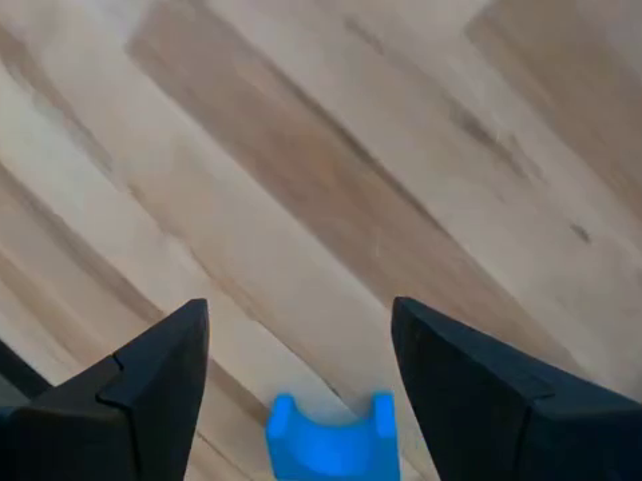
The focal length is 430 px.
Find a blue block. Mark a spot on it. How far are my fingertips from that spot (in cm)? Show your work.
Where the fingertips would meet: at (306, 315), depth ≈ 10.9 cm
Blue block: at (318, 452), depth ≈ 21.0 cm
Ahead = object depth - fingertip depth = 21.0 - 10.9 = 10.1 cm
Right of the fingertips ≈ 1.6 cm
Down from the fingertips ≈ 8.5 cm
Distance = sqrt(ahead^2 + right^2 + down^2) = sqrt(10.1^2 + 1.6^2 + 8.5^2) = 13.3 cm
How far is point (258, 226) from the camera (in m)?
0.205
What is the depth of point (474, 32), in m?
0.164
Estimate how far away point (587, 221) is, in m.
0.175
